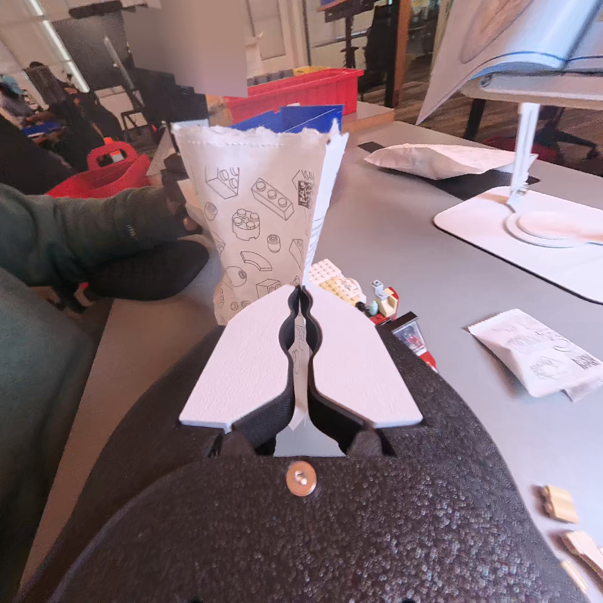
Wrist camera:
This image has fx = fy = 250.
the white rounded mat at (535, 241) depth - 0.303 m
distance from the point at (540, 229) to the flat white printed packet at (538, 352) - 0.197 m
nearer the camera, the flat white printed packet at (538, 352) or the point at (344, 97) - the flat white printed packet at (538, 352)
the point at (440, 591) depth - 0.037 m
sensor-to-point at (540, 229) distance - 0.310 m
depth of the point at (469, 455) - 0.057 m
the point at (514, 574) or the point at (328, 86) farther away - the point at (328, 86)
